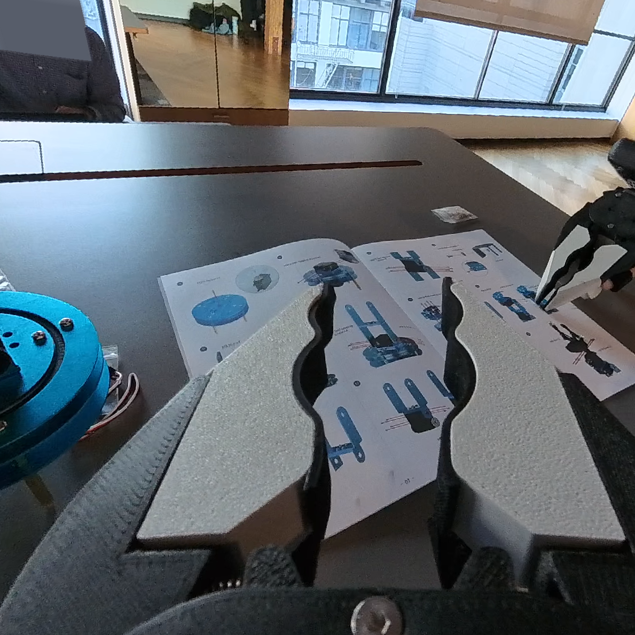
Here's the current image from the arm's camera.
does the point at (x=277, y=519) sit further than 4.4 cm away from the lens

yes

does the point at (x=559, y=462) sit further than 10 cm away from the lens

no

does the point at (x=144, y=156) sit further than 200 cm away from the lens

no

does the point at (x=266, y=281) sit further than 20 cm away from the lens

yes

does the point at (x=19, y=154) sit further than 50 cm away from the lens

yes

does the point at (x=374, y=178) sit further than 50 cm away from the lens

yes

